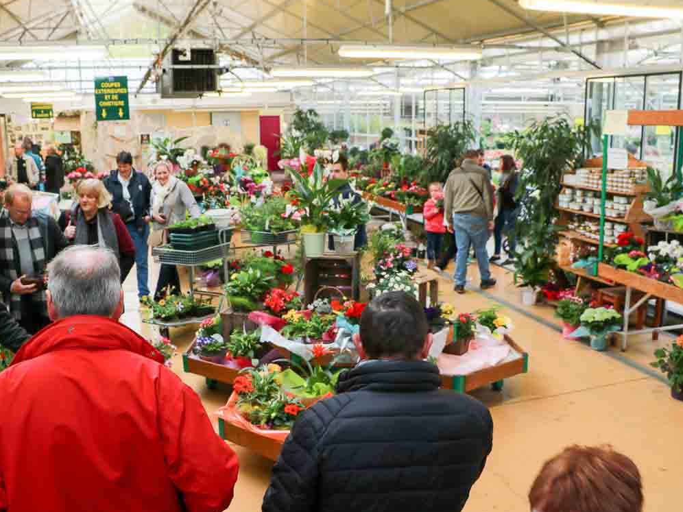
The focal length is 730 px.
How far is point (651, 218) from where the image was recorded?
644cm

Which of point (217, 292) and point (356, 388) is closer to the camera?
point (356, 388)

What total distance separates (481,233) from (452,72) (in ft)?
15.1

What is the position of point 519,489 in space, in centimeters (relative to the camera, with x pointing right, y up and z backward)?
(95, -124, -389)

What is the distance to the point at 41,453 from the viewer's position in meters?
1.63

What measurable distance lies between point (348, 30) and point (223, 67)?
260cm

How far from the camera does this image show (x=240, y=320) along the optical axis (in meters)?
5.41

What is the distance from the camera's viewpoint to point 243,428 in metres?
3.97

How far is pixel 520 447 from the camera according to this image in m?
4.38

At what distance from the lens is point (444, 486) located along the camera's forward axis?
1.80 meters

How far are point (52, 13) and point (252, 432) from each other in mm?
13320

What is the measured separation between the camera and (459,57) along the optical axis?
9.48 metres

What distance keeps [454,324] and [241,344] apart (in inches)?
58.6

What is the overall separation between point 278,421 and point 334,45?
11.7m

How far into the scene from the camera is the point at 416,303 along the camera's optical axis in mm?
1945

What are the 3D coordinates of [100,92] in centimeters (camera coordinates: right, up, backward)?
(-392, 266, -1185)

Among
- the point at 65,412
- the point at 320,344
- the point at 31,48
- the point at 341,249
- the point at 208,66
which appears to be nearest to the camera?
the point at 65,412

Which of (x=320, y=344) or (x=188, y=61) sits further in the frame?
(x=188, y=61)

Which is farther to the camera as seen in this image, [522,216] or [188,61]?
[188,61]

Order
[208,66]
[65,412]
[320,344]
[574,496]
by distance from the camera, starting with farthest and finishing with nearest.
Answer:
[208,66] > [320,344] > [65,412] > [574,496]

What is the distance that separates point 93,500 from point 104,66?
22.9 metres

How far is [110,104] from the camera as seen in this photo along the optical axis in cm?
1194

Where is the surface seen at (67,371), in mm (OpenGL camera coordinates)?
(-629, -266, -1670)
